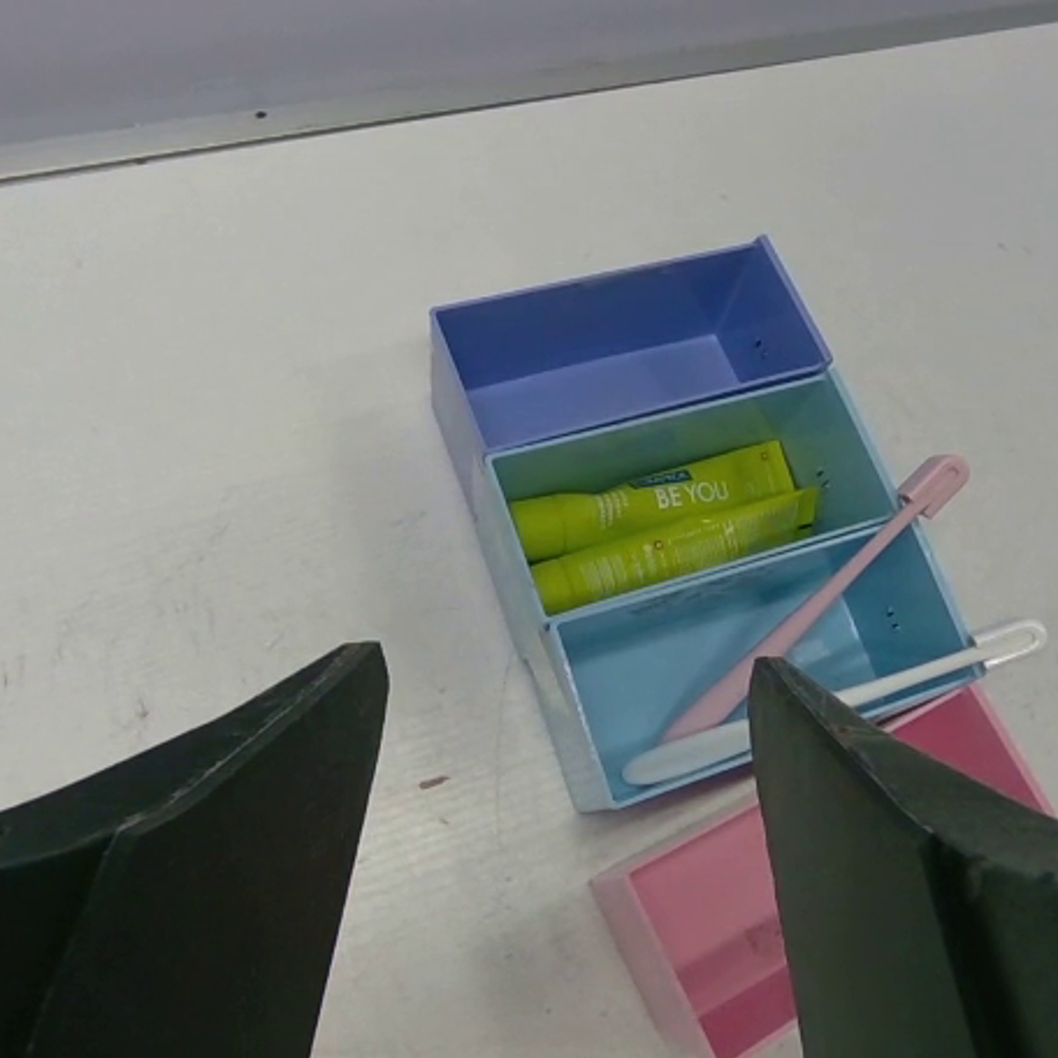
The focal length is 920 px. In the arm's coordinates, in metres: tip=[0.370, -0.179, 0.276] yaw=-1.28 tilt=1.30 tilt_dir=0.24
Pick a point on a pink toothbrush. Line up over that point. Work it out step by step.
Pink toothbrush: at (940, 476)
Spot straight below the gripper: (467, 846)
Gap right in the picture ≈ 0.180 m
Gap up in the picture ≈ 0.144 m
Picture right, in the arm's axes = (cos(yaw), sin(yaw)) = (cos(-1.28), sin(-1.28)) = (0.287, -0.958)
Picture up, in the arm's axes = (-sin(yaw), cos(yaw)) = (0.958, 0.287)
Move = gap right · picture right + gap up · picture up = 0.180 · (0.287, -0.958) + 0.144 · (0.958, 0.287) = (0.190, -0.131) m
Target = tip + move = (0.370, -0.179) + (0.190, -0.131) = (0.560, -0.310) m
Length of the move = √(0.190² + (-0.131)²) = 0.231 m
Already lined up (within 0.02 m)? 0.231 ≥ 0.02, so no
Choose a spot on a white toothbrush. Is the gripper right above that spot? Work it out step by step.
White toothbrush: at (1003, 643)
Spot straight below the gripper: (467, 846)
Gap right in the picture ≈ 0.202 m
Gap up in the picture ≈ 0.074 m
Picture right, in the arm's axes = (cos(yaw), sin(yaw)) = (cos(-1.28), sin(-1.28)) = (0.287, -0.958)
Picture up, in the arm's axes = (-sin(yaw), cos(yaw)) = (0.958, 0.287)
Move = gap right · picture right + gap up · picture up = 0.202 · (0.287, -0.958) + 0.074 · (0.958, 0.287) = (0.129, -0.172) m
Target = tip + move = (0.370, -0.179) + (0.129, -0.172) = (0.499, -0.351) m
Length of the move = √(0.129² + (-0.172)²) = 0.215 m
Lined up (within 0.02 m)? 0.215 ≥ 0.02, so no
